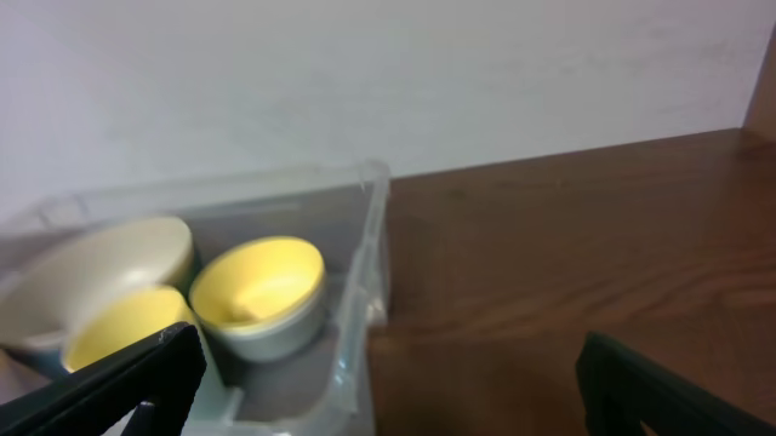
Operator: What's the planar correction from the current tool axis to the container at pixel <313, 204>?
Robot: Left: 74mm and down: 83mm.
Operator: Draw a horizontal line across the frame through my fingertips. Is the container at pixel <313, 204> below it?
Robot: No.
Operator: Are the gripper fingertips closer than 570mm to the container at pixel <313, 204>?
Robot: Yes.
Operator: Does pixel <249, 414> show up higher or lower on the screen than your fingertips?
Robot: Lower.
